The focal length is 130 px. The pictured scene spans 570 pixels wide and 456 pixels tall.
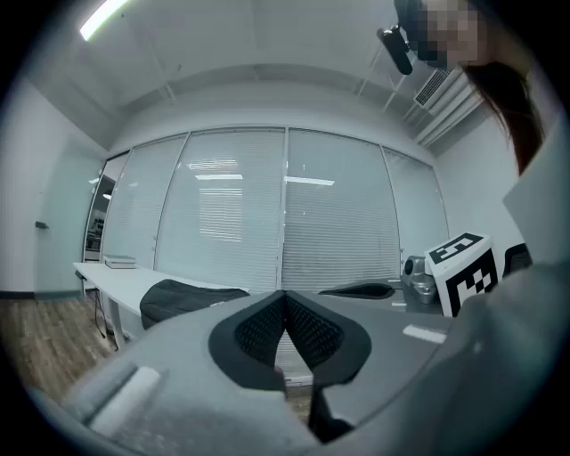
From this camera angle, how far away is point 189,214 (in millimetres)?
1002

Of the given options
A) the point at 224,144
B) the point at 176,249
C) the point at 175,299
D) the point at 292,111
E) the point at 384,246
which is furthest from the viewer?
the point at 292,111

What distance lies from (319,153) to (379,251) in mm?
1070

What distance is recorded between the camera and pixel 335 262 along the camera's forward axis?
98.8cm

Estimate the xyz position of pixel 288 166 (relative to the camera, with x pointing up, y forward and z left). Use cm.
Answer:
(52.6, 113.9, -3.0)

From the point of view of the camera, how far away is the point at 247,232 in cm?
100.5

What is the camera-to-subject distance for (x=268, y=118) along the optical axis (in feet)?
4.12

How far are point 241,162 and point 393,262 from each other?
1.66 metres

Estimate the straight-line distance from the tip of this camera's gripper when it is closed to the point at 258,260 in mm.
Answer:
905

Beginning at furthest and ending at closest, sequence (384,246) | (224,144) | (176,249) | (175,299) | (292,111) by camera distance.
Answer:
1. (292,111)
2. (224,144)
3. (384,246)
4. (176,249)
5. (175,299)

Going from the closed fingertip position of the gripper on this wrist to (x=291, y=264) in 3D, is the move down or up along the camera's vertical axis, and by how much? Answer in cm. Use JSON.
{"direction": "down", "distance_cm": 22.9}

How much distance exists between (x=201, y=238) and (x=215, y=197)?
35.9 cm

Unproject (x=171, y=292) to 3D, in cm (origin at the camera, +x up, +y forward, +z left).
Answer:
(-26.5, 40.5, 44.8)

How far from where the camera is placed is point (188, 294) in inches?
19.17

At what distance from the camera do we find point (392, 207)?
112.5cm

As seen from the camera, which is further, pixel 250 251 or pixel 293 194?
pixel 293 194

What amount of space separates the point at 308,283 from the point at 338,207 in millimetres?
669

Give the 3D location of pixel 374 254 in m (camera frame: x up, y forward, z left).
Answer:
(-0.245, 1.018, -0.772)

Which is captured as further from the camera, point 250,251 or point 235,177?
point 235,177

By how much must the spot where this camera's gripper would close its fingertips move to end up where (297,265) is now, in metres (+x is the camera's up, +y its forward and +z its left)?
(-0.243, 0.857, -0.089)

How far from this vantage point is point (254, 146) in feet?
3.87

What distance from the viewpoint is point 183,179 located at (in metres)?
1.06

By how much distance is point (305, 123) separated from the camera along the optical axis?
1263 mm

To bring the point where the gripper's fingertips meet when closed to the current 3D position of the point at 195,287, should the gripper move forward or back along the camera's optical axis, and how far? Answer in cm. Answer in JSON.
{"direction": "forward", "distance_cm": 45.1}

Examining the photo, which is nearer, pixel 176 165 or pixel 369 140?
pixel 176 165

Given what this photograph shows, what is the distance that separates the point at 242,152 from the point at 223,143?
0.27m

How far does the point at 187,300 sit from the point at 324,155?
146.9 centimetres
